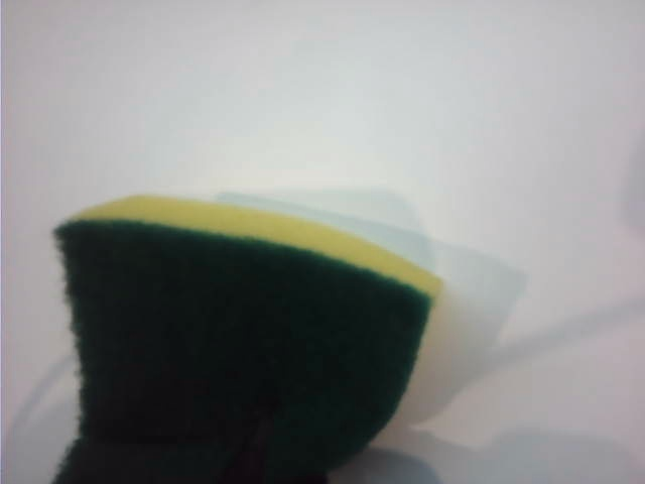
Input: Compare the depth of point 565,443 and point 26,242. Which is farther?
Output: Probably point 26,242.
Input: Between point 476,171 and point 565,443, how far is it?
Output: Around 0.057 m, point to point.
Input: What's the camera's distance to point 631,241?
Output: It's 0.088 m away.
